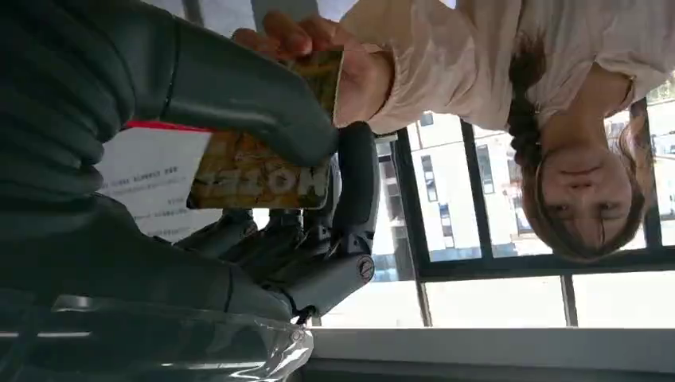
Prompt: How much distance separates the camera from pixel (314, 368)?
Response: Pixel (314, 368) sits about 3526 millimeters away.

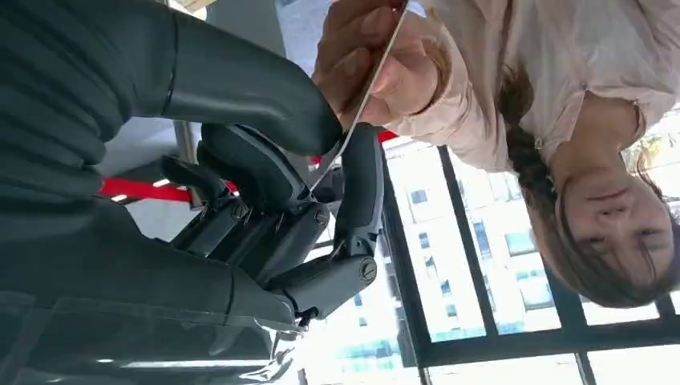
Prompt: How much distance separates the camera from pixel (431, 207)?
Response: Pixel (431, 207) sits about 3268 millimeters away.

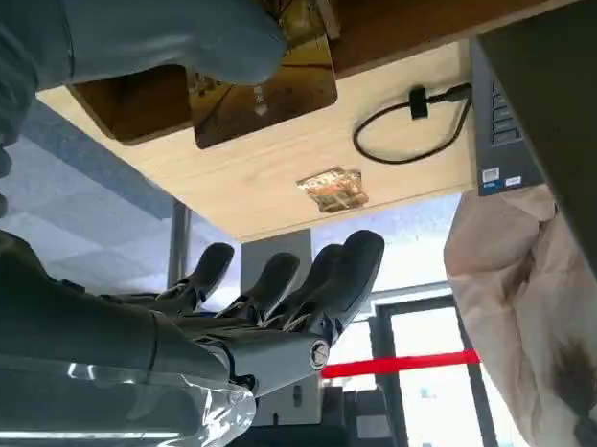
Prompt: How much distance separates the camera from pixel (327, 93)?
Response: Pixel (327, 93) sits about 135 millimeters away.

